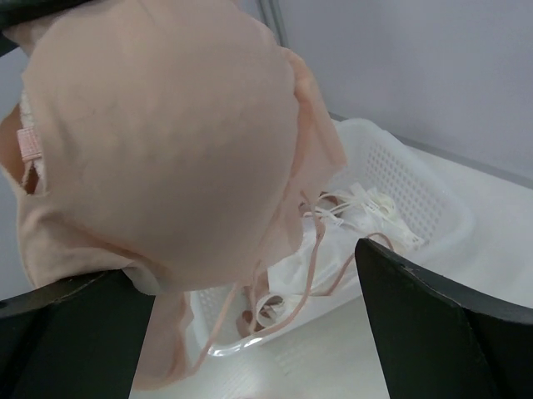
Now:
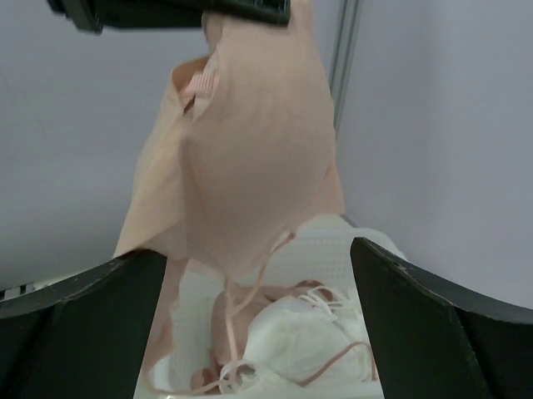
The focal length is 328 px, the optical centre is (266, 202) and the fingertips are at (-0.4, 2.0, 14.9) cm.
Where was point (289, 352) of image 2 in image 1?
[305, 273]
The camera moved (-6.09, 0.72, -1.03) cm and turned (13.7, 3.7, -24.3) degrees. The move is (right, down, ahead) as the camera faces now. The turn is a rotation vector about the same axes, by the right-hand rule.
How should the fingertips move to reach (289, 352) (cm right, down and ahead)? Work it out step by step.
Same point in image 1: (305, 273)
Lens distortion: small
With the camera's turn undone = (305, 273) rotated by (-13.7, -3.7, 24.3) degrees = (234, 365)
Parallax in x = 234 - 289 = -55 px
Pixels from centre = 234 - 266 = -32 px
Depth = (focal length * move right - pixels from centre * move ahead) / parallax = (328 * (-6.09) - (-32) * (-1.03)) / (-55) = (-1997.52 - 32.96) / (-55) = -2030.48 / (-55) = 36.9 cm
Right of the camera ≈ 2.6 cm
Down from the camera ≈ 17.1 cm
Offset = (right, down, depth) - fingertips = (2.6, 17.1, 36.9) - (-0.4, 2.0, 14.9) = (3.0, 15.1, 22.0) cm
Would the fingertips close on that exact spot? no
